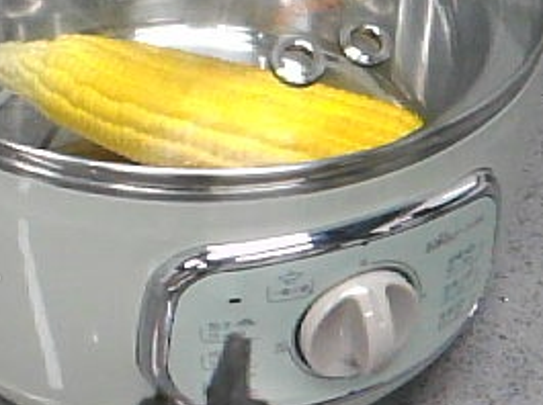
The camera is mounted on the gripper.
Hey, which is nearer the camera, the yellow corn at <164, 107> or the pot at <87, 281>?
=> pot
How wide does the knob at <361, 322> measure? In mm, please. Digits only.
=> 38
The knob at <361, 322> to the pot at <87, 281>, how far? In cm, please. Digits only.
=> 8.0
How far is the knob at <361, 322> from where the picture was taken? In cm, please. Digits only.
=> 28.8
